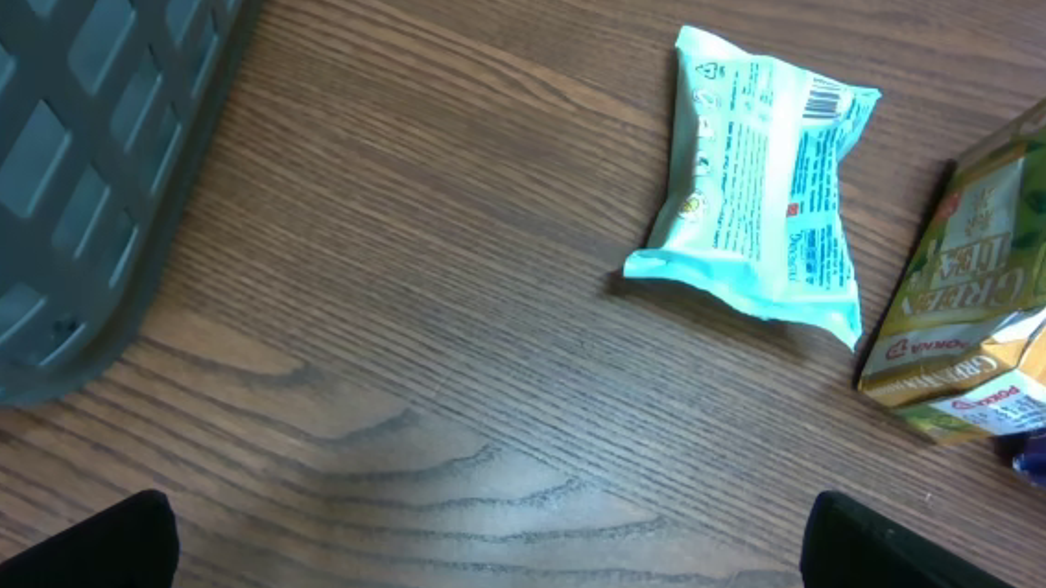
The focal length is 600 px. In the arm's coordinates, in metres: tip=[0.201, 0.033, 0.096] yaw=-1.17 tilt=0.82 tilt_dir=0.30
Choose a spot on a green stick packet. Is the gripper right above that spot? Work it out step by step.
Green stick packet: at (978, 275)
Going straight down, the gripper lands at: (439, 533)
Error right in the picture ≈ 0.183 m
Error up in the picture ≈ 0.085 m
Picture right, in the arm's axes = (cos(yaw), sin(yaw)) = (cos(-1.17), sin(-1.17)) = (0.390, -0.921)
Picture up, in the arm's axes = (-sin(yaw), cos(yaw)) = (0.921, 0.390)
Move = error right · picture right + error up · picture up = 0.183 · (0.390, -0.921) + 0.085 · (0.921, 0.390) = (0.150, -0.135) m
Goal = tip + move = (0.201, 0.033) + (0.150, -0.135) = (0.351, -0.102) m
Distance to move = √(0.150² + (-0.135)²) = 0.202 m
Lined up (within 0.02 m)? 0.202 ≥ 0.02, so no
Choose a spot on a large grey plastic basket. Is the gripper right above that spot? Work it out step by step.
Large grey plastic basket: at (37, 148)
Going straight down, the gripper lands at: (439, 533)
Error right in the picture ≈ -0.089 m
Error up in the picture ≈ 0.071 m
Picture right, in the arm's axes = (cos(yaw), sin(yaw)) = (cos(-1.17), sin(-1.17)) = (0.390, -0.921)
Picture up, in the arm's axes = (-sin(yaw), cos(yaw)) = (0.921, 0.390)
Move = error right · picture right + error up · picture up = -0.089 · (0.390, -0.921) + 0.071 · (0.921, 0.390) = (0.031, 0.110) m
Goal = tip + move = (0.201, 0.033) + (0.031, 0.110) = (0.232, 0.143) m
Distance to move = √(0.031² + 0.110²) = 0.114 m
Lined up (within 0.02 m)? 0.114 ≥ 0.02, so no
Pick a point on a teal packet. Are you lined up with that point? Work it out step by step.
Teal packet: at (764, 176)
Going straight down, the gripper lands at: (439, 533)
Error right in the picture ≈ 0.116 m
Error up in the picture ≈ 0.127 m
Picture right, in the arm's axes = (cos(yaw), sin(yaw)) = (cos(-1.17), sin(-1.17)) = (0.390, -0.921)
Picture up, in the arm's axes = (-sin(yaw), cos(yaw)) = (0.921, 0.390)
Move = error right · picture right + error up · picture up = 0.116 · (0.390, -0.921) + 0.127 · (0.921, 0.390) = (0.162, -0.057) m
Goal = tip + move = (0.201, 0.033) + (0.162, -0.057) = (0.363, -0.024) m
Distance to move = √(0.162² + (-0.057)²) = 0.172 m
Lined up (within 0.02 m)? 0.172 ≥ 0.02, so no
